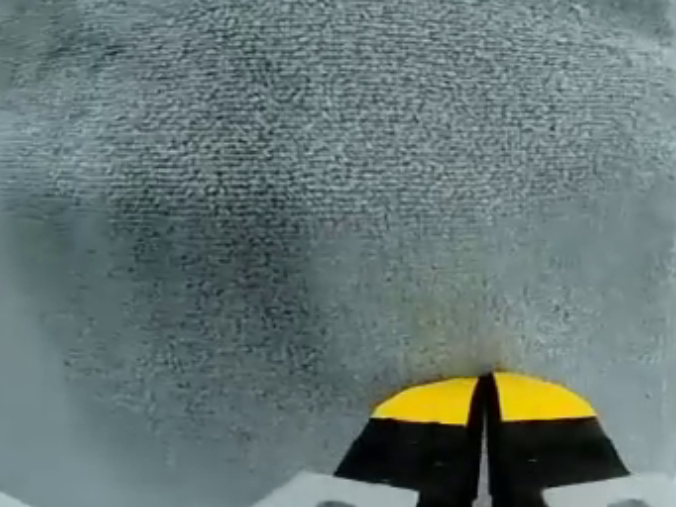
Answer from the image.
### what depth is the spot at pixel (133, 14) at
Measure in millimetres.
100

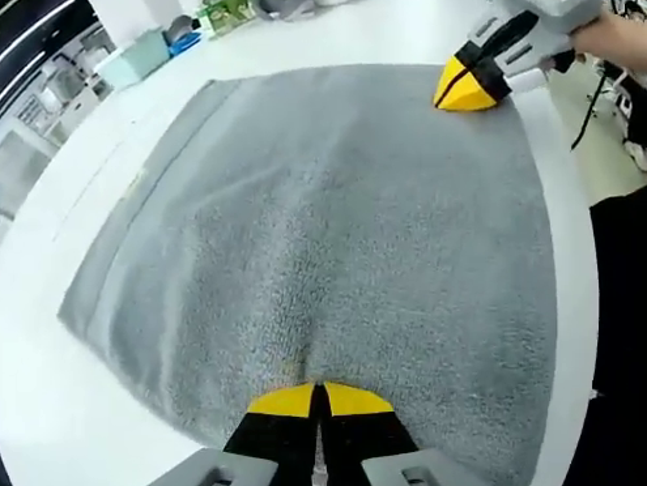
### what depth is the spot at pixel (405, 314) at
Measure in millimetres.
122

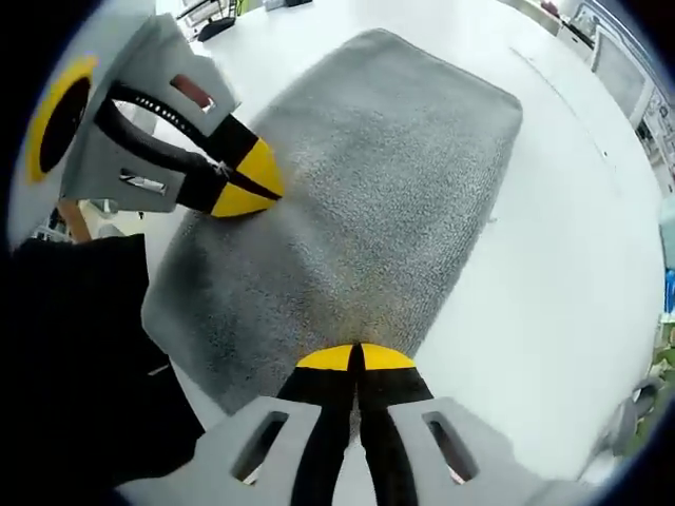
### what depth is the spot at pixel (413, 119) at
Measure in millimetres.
143

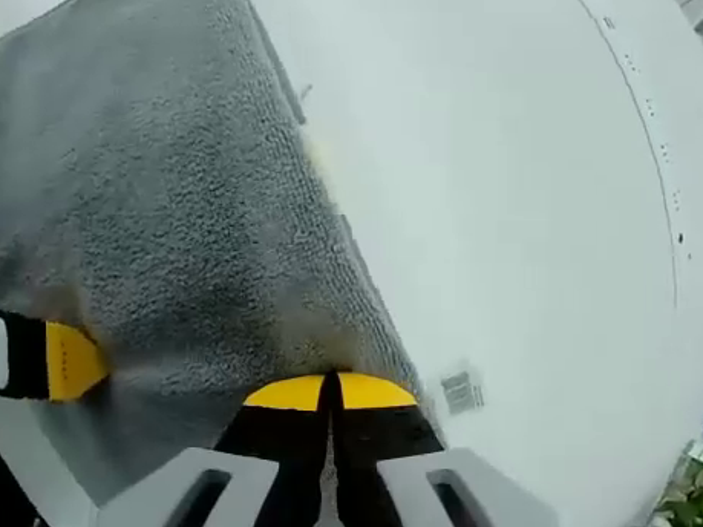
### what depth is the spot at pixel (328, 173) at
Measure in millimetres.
123

